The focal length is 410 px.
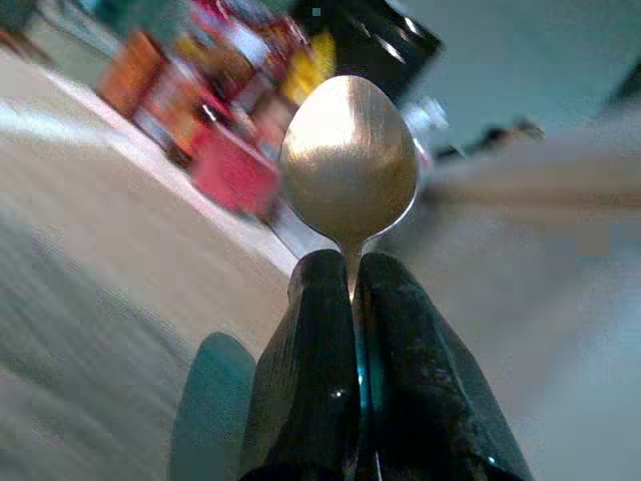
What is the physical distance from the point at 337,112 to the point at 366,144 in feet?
0.045

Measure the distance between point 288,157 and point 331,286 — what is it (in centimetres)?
5.5

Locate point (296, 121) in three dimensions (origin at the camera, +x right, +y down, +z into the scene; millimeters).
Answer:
(-7, -34, 122)

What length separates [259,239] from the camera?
1.509 feet

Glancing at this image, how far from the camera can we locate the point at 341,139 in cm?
11.8

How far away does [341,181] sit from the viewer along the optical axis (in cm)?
11.7

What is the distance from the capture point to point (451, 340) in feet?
0.211

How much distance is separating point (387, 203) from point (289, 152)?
1.26 inches

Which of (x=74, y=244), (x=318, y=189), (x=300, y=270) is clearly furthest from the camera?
(x=74, y=244)

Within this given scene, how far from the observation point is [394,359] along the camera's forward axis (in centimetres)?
6.1

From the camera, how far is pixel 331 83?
12.7 centimetres

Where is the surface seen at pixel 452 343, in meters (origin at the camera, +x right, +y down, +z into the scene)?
(0.021, 0.017, 0.064)

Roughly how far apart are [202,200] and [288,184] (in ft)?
1.182

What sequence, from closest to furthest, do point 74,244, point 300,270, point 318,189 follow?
point 300,270, point 318,189, point 74,244

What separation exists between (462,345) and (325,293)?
25mm

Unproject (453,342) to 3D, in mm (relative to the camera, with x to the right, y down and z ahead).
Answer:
(21, 17, 64)

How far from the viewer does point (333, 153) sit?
0.386ft

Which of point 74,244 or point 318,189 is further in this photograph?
point 74,244

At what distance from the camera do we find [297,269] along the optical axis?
3.52 inches

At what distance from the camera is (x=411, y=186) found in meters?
0.118

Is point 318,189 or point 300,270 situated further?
point 318,189
